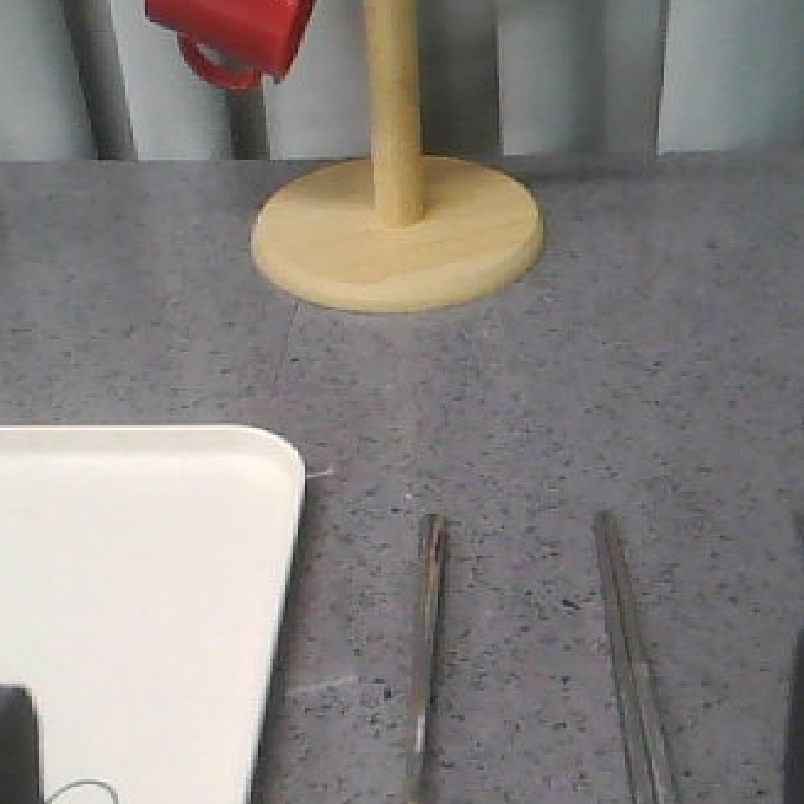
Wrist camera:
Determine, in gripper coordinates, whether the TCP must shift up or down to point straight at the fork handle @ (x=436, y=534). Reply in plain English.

In gripper coordinates, the vertical direction toward the fork handle @ (x=436, y=534) is down.

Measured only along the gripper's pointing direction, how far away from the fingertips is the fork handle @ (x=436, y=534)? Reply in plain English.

Along where the gripper points, the separation between its tips and the fork handle @ (x=436, y=534) is 29.9 centimeters.

